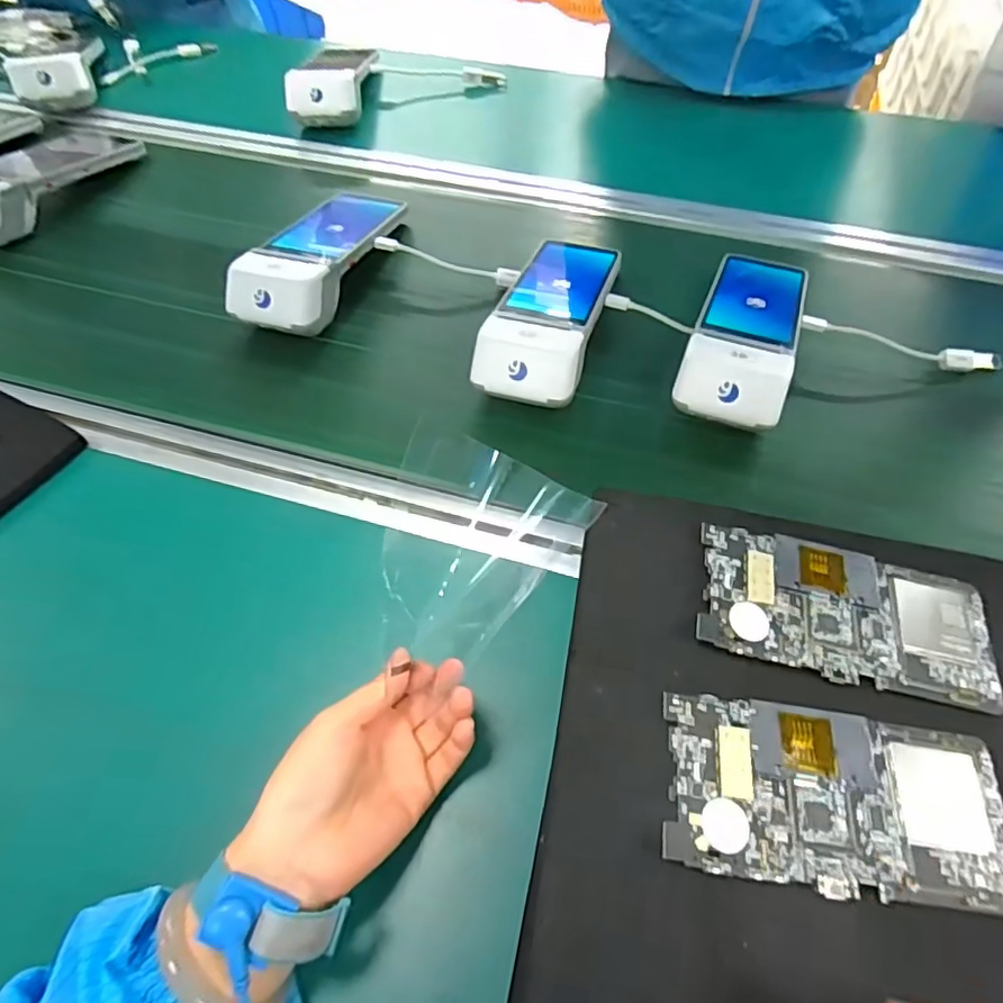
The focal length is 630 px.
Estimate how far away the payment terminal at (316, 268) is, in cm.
58.1
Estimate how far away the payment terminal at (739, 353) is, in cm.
54.2
